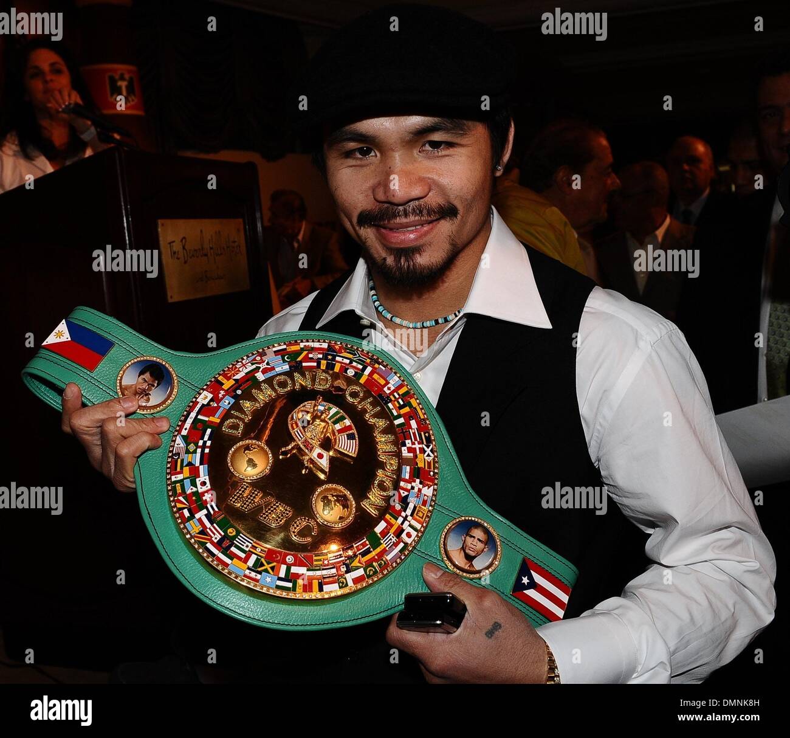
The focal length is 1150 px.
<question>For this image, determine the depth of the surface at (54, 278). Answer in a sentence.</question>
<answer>The image puts the surface at (54, 278) at a depth of 1461 millimetres.</answer>
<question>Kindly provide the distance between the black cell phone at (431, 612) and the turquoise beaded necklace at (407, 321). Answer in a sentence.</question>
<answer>Between the black cell phone at (431, 612) and the turquoise beaded necklace at (407, 321), the distance is 315 millimetres.</answer>
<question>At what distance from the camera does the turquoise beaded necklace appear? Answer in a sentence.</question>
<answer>Seen from the camera, the turquoise beaded necklace lies at a depth of 1007 millimetres.</answer>
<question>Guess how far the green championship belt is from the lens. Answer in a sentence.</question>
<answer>The camera is separated from the green championship belt by 845 millimetres.</answer>
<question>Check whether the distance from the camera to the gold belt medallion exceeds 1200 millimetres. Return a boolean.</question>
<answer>False</answer>
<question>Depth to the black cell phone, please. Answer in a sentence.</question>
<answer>The black cell phone sits 768 millimetres from the camera.</answer>
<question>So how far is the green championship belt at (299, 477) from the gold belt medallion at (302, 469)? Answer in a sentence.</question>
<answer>Measured in 3D, the distance from the green championship belt at (299, 477) to the gold belt medallion at (302, 469) is 7 millimetres.</answer>
